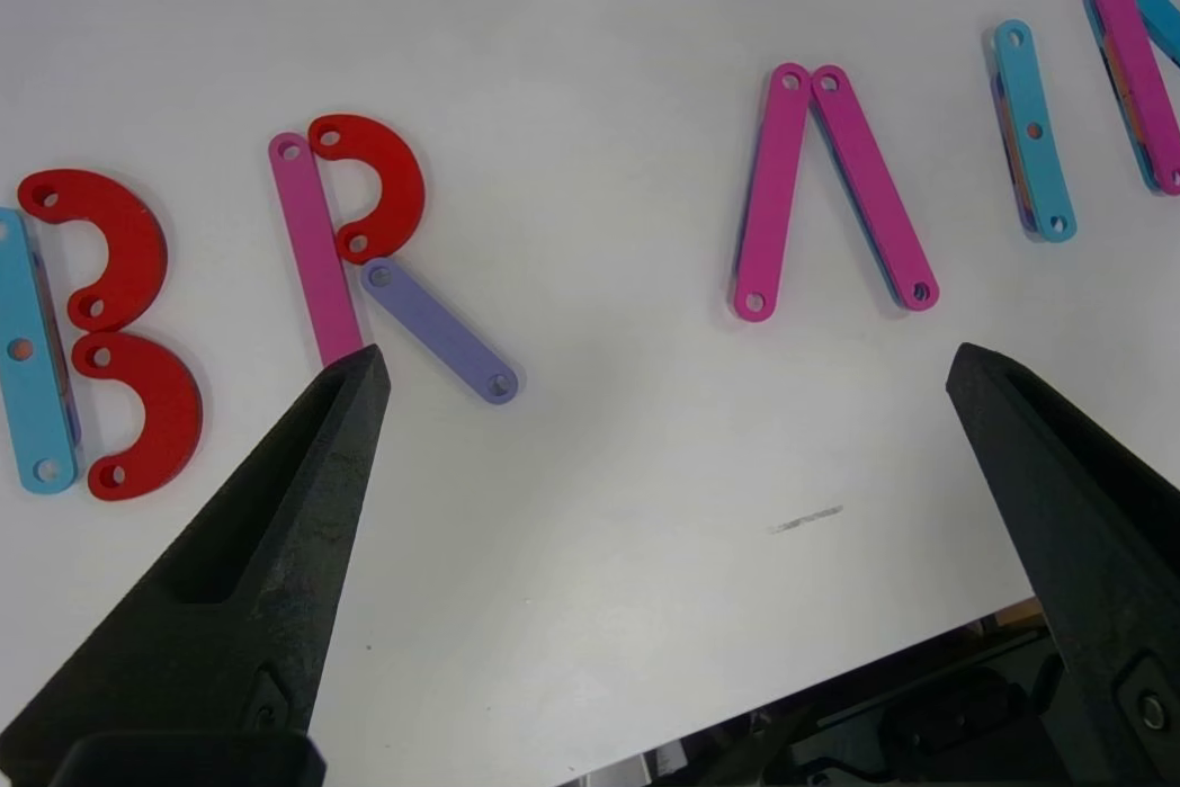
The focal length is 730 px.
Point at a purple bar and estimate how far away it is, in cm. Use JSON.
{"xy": [436, 330], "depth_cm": 32.5}
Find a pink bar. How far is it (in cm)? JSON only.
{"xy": [312, 241], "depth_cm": 32.2}
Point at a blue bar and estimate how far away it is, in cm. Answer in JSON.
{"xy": [20, 349], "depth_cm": 29.8}
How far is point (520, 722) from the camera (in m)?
0.318
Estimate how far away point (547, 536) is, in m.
0.328
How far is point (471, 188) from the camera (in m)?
0.340
